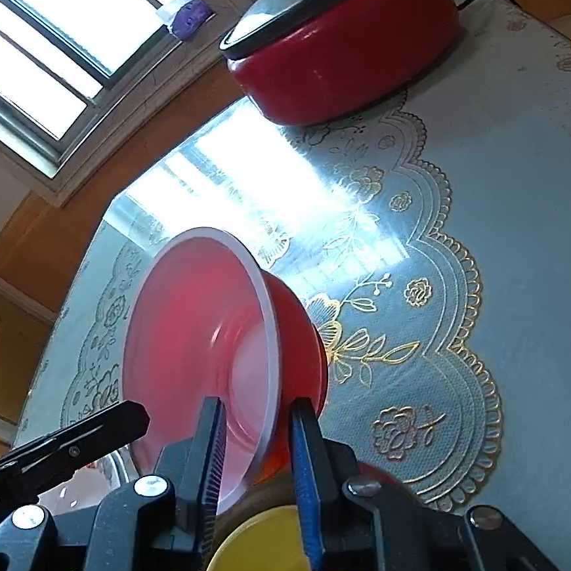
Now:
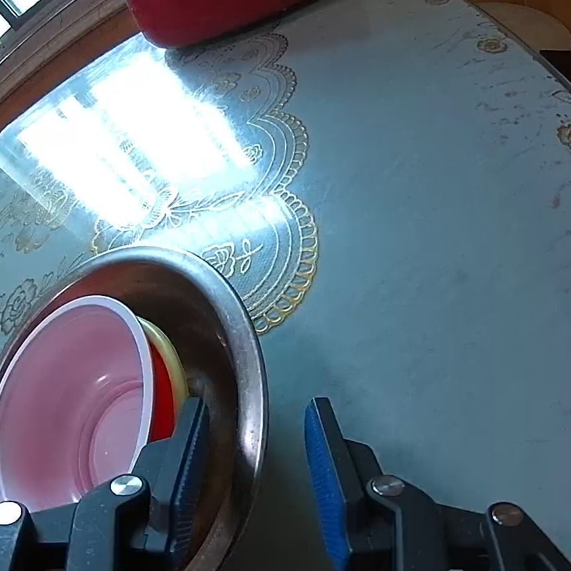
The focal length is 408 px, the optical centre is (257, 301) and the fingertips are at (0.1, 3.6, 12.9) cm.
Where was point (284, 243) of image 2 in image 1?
[468, 413]
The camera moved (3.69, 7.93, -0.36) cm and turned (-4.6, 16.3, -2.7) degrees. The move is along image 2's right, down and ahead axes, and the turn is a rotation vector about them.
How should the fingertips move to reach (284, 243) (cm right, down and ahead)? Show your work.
Same point in image 1: (468, 413)
Lens distortion: too large to triangulate
Depth by eye ≈ 22.1 cm
Right of the camera = (x − centre x) × depth ÷ focal length = (284 − 257) × 22.1 ÷ 408 = 1.5 cm
Down from the camera = (y − centre y) × depth ÷ focal length = (243 − 301) × 22.1 ÷ 408 = -3.1 cm
From the fingertips = (right, down, depth) − fingertips = (1.5, -3.1, 22.1) − (0.1, 3.6, 12.9) = (1.4, -6.7, 9.2) cm
Would the fingertips close on that exact spot? no
